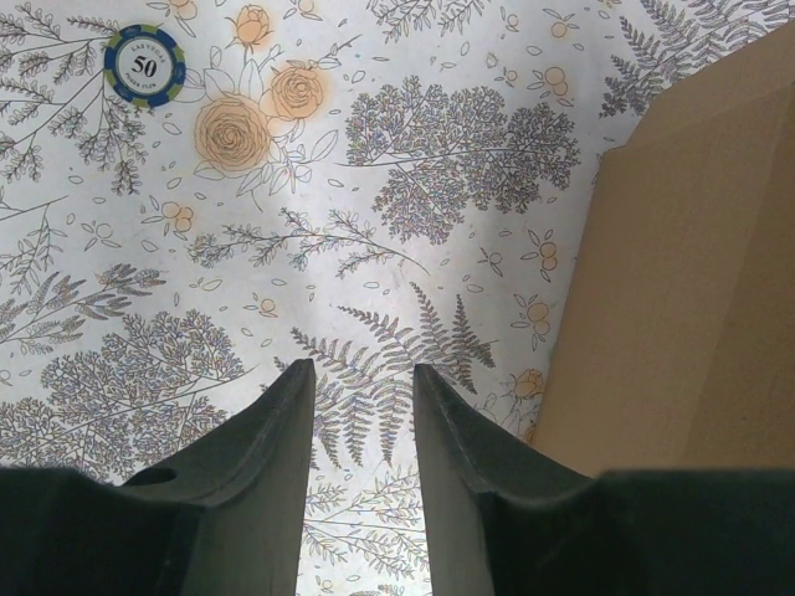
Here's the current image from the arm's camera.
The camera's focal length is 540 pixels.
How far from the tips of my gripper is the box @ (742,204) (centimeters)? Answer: Approximately 11.1 cm.
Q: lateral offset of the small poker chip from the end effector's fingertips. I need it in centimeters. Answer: My estimate is 11.6 cm left.
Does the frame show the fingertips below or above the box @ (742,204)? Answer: The fingertips appear below the box @ (742,204) in the frame.
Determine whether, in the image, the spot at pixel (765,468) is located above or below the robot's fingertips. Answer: The spot at pixel (765,468) appears below the robot's fingertips in the image.
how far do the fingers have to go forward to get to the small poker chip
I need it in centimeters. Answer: Something like 18.7 cm.
